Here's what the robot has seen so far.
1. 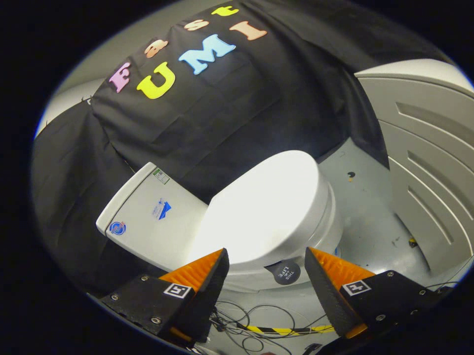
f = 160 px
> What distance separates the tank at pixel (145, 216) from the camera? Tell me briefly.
Looks like 0.442 m.
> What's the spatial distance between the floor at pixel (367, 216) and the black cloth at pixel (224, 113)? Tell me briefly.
~1.054 m
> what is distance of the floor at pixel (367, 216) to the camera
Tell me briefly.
Somewhere near 0.487 m.
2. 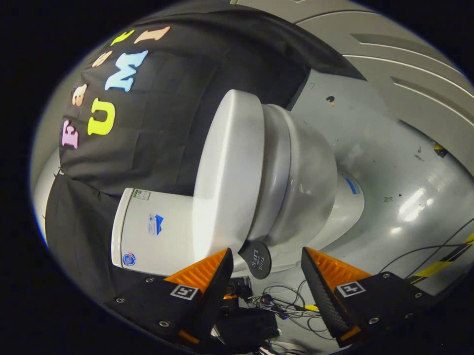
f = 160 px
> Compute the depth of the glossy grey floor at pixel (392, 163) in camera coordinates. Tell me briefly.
Somewhere near 0.311 m.
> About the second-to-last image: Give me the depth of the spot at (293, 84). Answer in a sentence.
I'd estimate 0.855 m.
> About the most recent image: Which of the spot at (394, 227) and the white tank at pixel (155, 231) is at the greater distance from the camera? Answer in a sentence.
I'd go with the white tank at pixel (155, 231).
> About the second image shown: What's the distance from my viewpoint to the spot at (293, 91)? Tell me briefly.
About 0.857 m from the camera.
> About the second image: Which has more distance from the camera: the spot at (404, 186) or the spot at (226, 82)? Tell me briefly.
The spot at (226, 82), by depth.
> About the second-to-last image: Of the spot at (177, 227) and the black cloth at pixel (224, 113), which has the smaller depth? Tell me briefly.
Looks like the spot at (177, 227).
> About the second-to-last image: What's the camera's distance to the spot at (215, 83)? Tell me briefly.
0.925 m, roughly.
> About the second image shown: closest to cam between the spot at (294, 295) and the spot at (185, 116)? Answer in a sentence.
The spot at (294, 295) is closest.
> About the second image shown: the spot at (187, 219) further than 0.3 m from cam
yes
